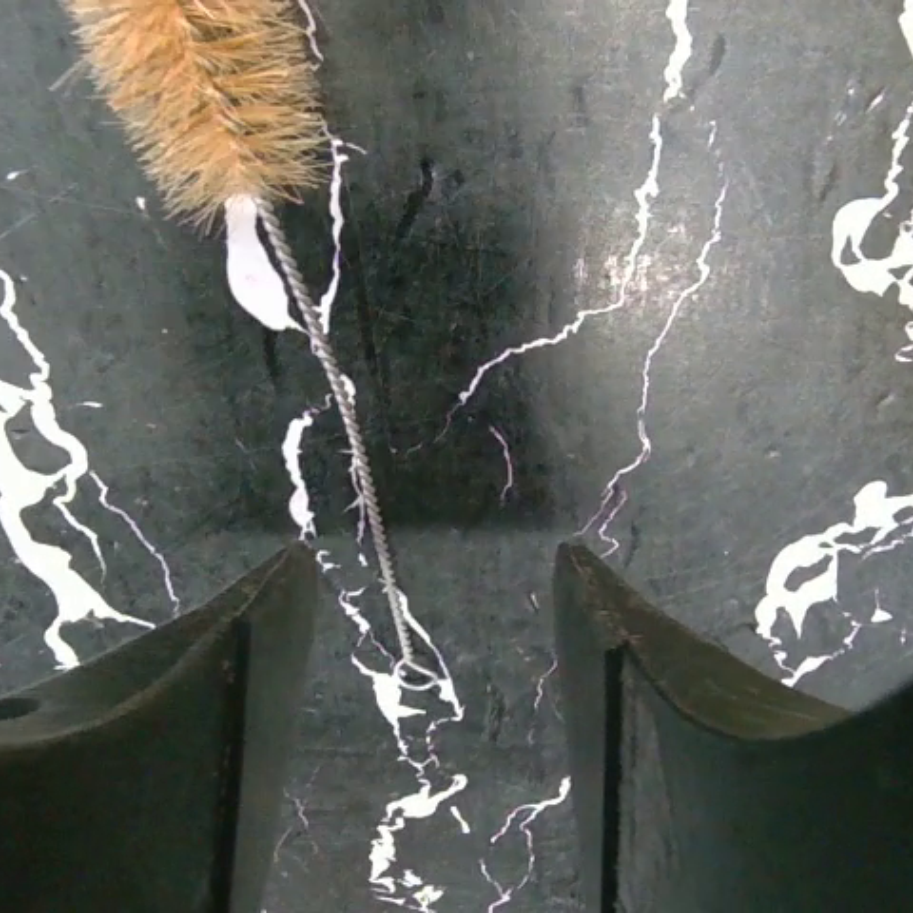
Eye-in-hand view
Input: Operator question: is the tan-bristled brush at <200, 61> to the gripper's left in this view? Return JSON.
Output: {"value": true}
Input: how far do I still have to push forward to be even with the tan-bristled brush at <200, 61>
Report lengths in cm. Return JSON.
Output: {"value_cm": 1.9}
